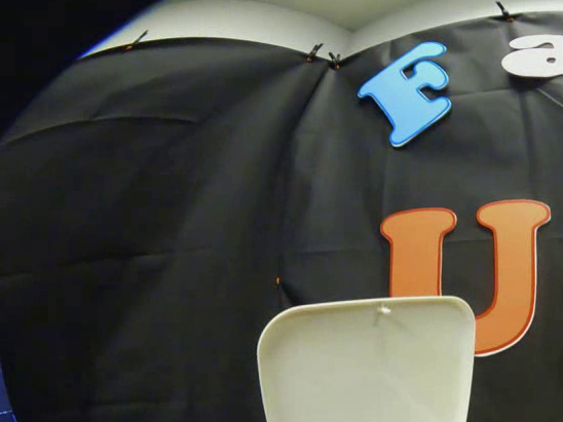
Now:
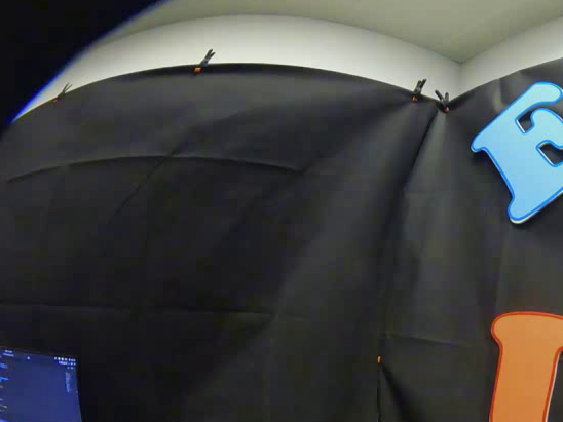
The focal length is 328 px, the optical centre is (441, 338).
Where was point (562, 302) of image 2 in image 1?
[440, 198]
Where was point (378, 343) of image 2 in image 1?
[275, 268]
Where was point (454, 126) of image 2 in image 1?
[342, 79]
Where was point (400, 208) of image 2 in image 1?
[288, 148]
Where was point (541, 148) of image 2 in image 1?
[421, 89]
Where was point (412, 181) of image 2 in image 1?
[299, 124]
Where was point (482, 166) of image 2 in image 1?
[367, 108]
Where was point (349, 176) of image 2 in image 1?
[245, 122]
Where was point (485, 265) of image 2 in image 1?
[369, 182]
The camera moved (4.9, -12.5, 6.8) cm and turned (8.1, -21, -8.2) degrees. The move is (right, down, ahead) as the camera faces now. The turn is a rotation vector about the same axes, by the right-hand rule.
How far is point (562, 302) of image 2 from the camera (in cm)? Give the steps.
In image 1: (440, 198)
Lens distortion: too large to triangulate
Depth by eye ≈ 45.2 cm
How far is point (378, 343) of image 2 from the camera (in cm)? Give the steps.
In image 1: (275, 268)
Lens distortion: too large to triangulate
Depth by eye ≈ 70.9 cm
